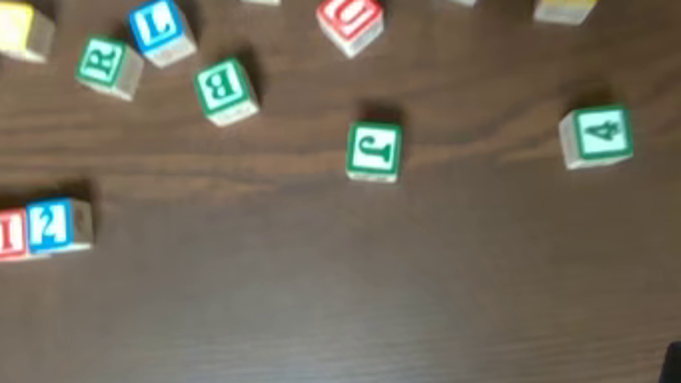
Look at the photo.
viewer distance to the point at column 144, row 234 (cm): 42.2
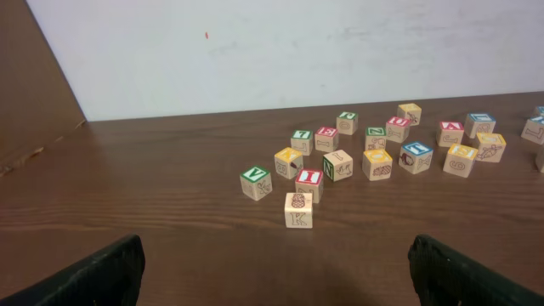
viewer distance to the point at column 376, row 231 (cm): 30.3
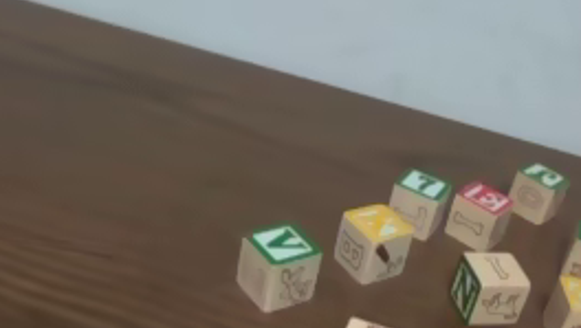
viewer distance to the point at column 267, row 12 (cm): 62.2
